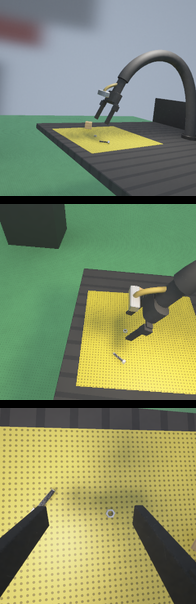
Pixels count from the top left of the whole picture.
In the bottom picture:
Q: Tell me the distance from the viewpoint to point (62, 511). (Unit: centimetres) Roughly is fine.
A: 19 cm
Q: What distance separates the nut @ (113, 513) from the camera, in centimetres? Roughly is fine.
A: 19 cm
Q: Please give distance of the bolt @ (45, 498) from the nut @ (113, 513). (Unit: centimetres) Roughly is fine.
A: 10 cm
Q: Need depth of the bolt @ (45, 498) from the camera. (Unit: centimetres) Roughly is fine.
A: 18 cm
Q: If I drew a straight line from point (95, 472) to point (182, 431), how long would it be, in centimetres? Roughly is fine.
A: 18 cm
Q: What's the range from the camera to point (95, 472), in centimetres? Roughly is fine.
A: 20 cm
